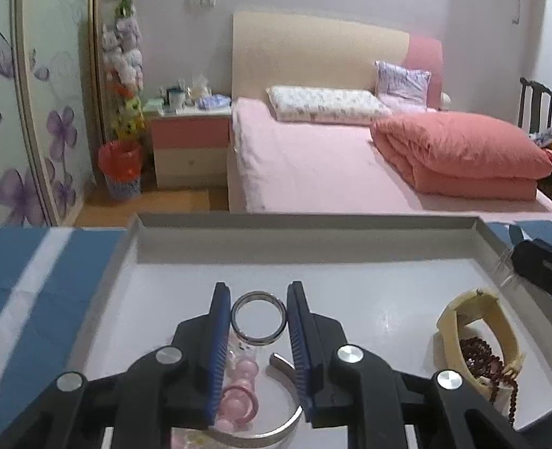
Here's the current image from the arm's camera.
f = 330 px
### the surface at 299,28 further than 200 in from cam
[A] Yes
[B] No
[B] No

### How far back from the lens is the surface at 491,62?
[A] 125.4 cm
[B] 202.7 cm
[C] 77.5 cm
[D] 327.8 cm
[B] 202.7 cm

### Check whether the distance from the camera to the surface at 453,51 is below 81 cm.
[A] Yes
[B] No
[B] No

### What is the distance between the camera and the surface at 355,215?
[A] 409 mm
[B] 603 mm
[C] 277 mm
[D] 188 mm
[C] 277 mm

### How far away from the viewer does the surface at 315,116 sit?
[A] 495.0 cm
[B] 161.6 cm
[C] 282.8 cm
[B] 161.6 cm

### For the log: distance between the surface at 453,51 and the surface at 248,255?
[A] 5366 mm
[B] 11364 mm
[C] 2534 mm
[C] 2534 mm

